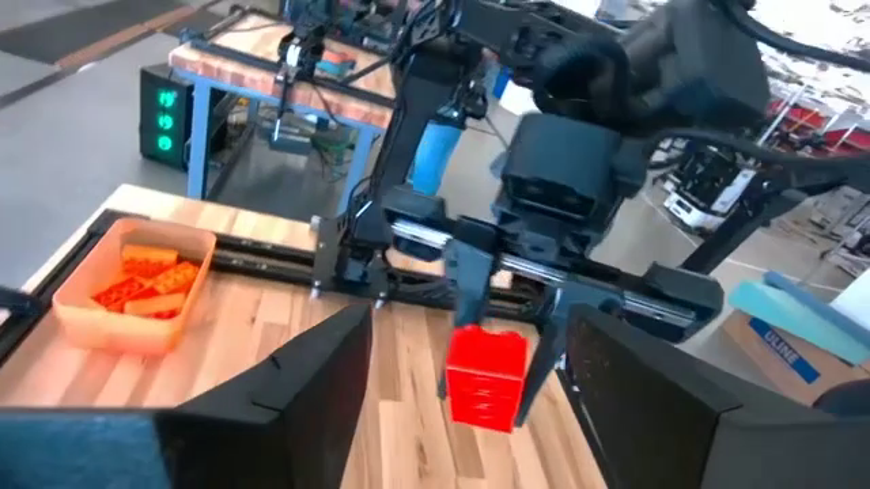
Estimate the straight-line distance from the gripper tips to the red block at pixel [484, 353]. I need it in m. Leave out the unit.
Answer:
0.079
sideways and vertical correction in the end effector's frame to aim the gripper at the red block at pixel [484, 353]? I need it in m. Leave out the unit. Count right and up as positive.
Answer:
[0.009, -0.049]
